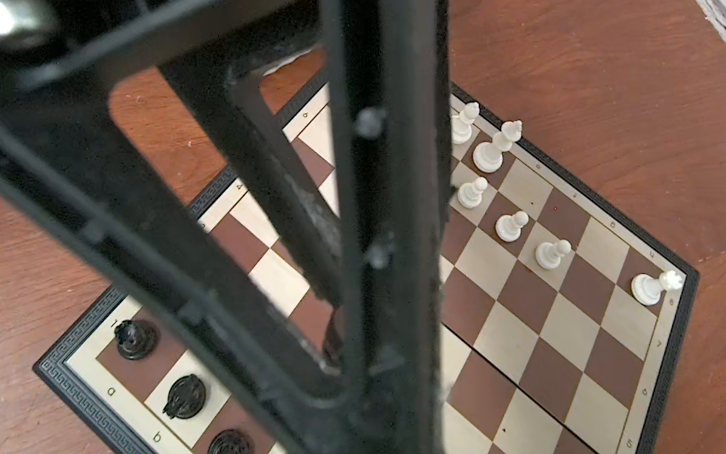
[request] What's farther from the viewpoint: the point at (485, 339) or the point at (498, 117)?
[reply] the point at (498, 117)
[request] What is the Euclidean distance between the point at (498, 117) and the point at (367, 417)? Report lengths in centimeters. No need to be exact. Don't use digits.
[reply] thirty-five centimetres
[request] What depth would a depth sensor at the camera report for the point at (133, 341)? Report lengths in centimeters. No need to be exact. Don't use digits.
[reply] twenty-seven centimetres
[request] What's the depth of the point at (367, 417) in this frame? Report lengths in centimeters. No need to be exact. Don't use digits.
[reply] seven centimetres
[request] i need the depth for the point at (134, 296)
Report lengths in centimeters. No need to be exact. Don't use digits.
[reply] six centimetres
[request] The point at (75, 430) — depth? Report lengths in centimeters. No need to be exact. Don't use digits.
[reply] twenty-seven centimetres
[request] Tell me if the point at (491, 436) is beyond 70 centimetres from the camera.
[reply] nope
